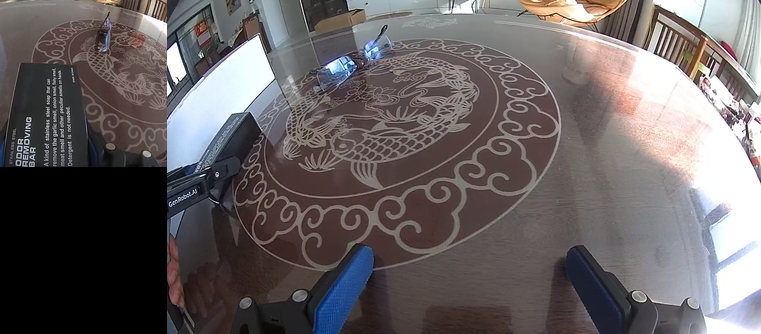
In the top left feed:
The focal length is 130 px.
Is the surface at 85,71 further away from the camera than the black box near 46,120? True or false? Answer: true
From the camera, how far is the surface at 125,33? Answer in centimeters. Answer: About 30.6 centimeters.
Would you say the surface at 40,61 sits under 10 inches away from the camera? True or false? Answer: true
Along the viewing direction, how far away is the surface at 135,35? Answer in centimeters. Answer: Approximately 32.0 centimeters.
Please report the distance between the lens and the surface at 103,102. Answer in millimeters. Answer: The surface at 103,102 sits about 158 millimeters away.
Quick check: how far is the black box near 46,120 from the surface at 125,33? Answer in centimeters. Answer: My estimate is 29.5 centimeters.
